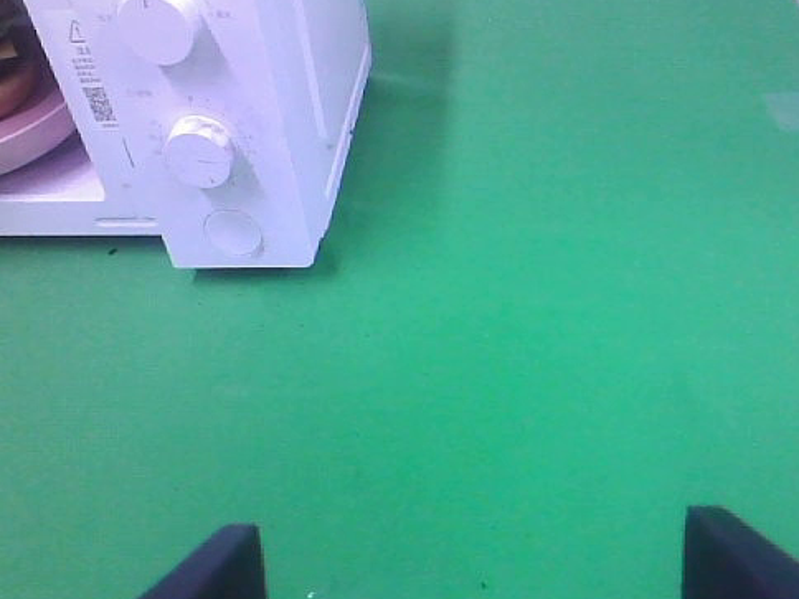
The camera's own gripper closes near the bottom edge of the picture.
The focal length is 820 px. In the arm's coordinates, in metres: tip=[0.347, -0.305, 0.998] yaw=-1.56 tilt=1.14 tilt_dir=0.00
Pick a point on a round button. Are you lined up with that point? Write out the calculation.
Round button: at (159, 22)
Spot straight below the gripper: below the image
Error right in the image: about -0.137 m
Error up in the image: about 0.334 m
Image right, in the arm's axes = (cos(yaw), sin(yaw)) = (cos(-1.56), sin(-1.56)) = (0.011, -1.000)
Image up, in the arm's axes = (-sin(yaw), cos(yaw)) = (1.000, 0.011)
Move = error right * image right + error up * image up = -0.137 * (0.011, -1.000) + 0.334 * (1.000, 0.011) = (0.332, 0.141) m
Goal = tip + move = (0.347, -0.305) + (0.332, 0.141) = (0.679, -0.164) m
Length of the move = sqrt(0.332^2 + 0.141^2) = 0.361 m
Lined up (within 0.02 m)? 0.361 >= 0.02, so no
